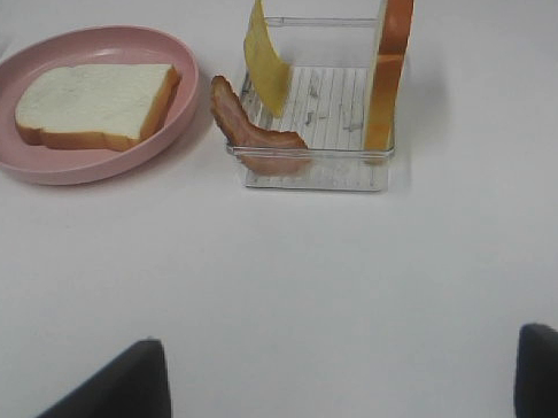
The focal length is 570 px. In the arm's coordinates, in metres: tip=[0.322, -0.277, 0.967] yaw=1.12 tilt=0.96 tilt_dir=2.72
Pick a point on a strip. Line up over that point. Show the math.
Strip: at (252, 128)
Going straight down, the gripper lands: below the image
Gap right in the image ≈ -0.065 m
Gap up in the image ≈ 0.279 m
Image right, in the arm's axes = (cos(yaw), sin(yaw)) = (cos(1.12), sin(1.12)) = (0.436, 0.900)
Image up, in the arm's axes = (-sin(yaw), cos(yaw)) = (-0.900, 0.436)
Move = gap right · image right + gap up · image up = -0.065 · (0.436, 0.900) + 0.279 · (-0.900, 0.436) = (-0.279, 0.063) m
Target = tip + move = (0.322, -0.277) + (-0.279, 0.063) = (0.043, -0.214) m
Distance to move = √((-0.279)² + 0.063²) = 0.286 m
Lined up before moving (within 0.02 m)? 0.286 ≥ 0.02, so no
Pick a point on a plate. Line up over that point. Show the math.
Plate: at (80, 162)
Going straight down, the gripper lands: below the image
Gap right in the image ≈ -0.219 m
Gap up in the image ≈ 0.284 m
Image right, in the arm's axes = (cos(yaw), sin(yaw)) = (cos(1.12), sin(1.12)) = (0.436, 0.900)
Image up, in the arm's axes = (-sin(yaw), cos(yaw)) = (-0.900, 0.436)
Move = gap right · image right + gap up · image up = -0.219 · (0.436, 0.900) + 0.284 · (-0.900, 0.436) = (-0.351, -0.073) m
Target = tip + move = (0.322, -0.277) + (-0.351, -0.073) = (-0.029, -0.350) m
Distance to move = √((-0.351)² + (-0.073)²) = 0.359 m
Lined up before moving (within 0.02 m)? 0.359 ≥ 0.02, so no
